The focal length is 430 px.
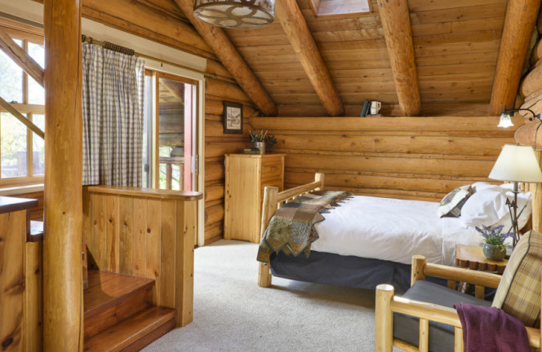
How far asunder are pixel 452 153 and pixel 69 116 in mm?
4514

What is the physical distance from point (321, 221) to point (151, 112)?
6.92 feet

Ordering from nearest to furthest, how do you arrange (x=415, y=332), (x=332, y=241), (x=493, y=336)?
(x=493, y=336), (x=415, y=332), (x=332, y=241)

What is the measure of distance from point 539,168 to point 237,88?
4064mm

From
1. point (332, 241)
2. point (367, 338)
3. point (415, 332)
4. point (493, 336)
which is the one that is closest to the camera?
point (493, 336)

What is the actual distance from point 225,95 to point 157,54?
4.59 feet

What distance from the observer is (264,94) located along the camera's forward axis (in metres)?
6.15

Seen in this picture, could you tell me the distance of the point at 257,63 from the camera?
18.3 ft

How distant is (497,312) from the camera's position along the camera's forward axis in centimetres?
182

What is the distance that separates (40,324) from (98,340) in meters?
0.39

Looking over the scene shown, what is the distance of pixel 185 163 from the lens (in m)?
5.09

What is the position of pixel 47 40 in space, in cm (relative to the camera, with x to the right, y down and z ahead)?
(-111, -68, 223)

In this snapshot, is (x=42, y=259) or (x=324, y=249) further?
(x=324, y=249)

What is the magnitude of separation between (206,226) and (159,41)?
222 centimetres

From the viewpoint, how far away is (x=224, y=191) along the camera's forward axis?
5694 mm

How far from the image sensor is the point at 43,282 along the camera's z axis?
7.55 feet

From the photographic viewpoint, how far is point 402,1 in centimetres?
384

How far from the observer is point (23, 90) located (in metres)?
3.20

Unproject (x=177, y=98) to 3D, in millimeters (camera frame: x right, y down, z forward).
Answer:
(-1040, -869, 4901)

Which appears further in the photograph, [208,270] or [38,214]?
[208,270]

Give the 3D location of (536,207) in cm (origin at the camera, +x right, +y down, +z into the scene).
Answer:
(183, 22, 290)

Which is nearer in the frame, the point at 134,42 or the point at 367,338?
the point at 367,338

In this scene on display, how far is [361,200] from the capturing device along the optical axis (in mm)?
4531
